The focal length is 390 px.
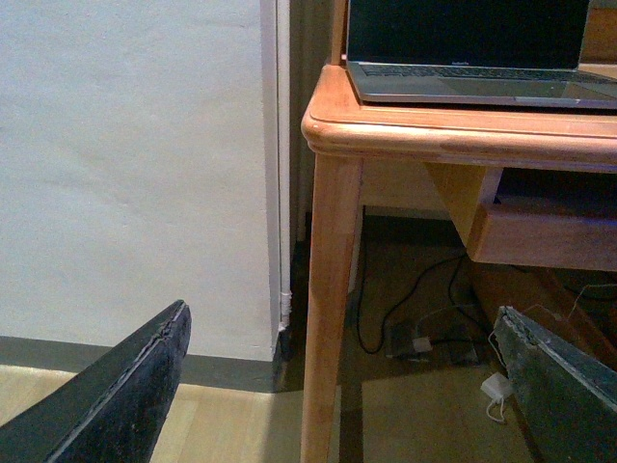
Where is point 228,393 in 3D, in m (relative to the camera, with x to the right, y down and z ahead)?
(-0.200, 0.390, 0.956)

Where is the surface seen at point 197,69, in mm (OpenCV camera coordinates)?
(-161, -242, 556)

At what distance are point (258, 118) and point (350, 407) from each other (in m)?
0.721

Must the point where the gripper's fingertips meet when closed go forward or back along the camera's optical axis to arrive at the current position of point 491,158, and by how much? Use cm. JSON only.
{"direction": "forward", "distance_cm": 17.6}

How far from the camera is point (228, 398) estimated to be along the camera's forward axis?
0.941 m

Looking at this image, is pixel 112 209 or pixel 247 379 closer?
pixel 112 209

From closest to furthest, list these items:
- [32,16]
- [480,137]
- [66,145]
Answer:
[480,137]
[32,16]
[66,145]

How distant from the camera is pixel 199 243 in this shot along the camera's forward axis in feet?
2.367

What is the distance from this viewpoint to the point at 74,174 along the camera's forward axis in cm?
65.5

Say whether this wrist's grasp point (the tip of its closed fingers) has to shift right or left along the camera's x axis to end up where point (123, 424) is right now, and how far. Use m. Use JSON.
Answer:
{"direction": "left", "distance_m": 0.044}

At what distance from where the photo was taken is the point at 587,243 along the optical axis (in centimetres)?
30.6

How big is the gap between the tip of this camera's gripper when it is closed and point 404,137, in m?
0.207

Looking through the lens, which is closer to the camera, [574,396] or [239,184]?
[574,396]

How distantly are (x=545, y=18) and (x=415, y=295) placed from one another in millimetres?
983

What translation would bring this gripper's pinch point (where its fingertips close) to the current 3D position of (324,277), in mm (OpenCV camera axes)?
(7, 18, 274)

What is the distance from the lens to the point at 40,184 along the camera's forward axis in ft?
2.197

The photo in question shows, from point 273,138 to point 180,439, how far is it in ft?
2.258

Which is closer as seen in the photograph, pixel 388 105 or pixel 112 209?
pixel 388 105

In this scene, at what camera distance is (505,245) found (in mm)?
316

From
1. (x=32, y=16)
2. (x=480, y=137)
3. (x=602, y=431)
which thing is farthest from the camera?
(x=32, y=16)

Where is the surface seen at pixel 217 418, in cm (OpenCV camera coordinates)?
(-21.3, 42.5, 89.8)

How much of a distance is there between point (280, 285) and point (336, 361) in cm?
44.4

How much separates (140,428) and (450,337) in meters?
1.215

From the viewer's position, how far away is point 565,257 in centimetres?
31.3

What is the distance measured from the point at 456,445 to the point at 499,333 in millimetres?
927

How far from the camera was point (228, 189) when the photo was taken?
65.7 centimetres

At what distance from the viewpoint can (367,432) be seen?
0.887 metres
